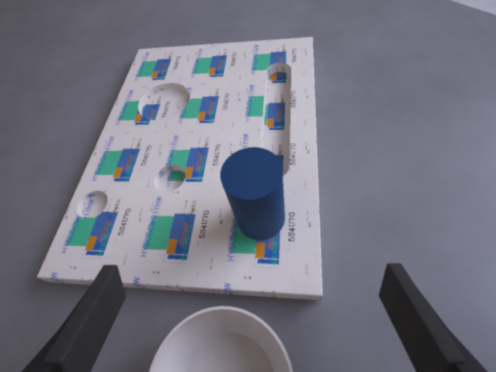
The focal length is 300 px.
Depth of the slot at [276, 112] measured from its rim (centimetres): 0.9
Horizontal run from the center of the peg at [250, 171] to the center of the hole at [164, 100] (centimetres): 13.4
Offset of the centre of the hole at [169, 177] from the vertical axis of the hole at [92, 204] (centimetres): 5.4
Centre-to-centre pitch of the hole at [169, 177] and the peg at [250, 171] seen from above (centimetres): 6.9
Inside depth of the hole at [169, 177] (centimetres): 0.7
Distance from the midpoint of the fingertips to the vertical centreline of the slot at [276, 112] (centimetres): 13.0
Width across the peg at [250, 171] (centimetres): 2.9
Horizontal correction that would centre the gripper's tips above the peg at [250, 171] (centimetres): 4.5
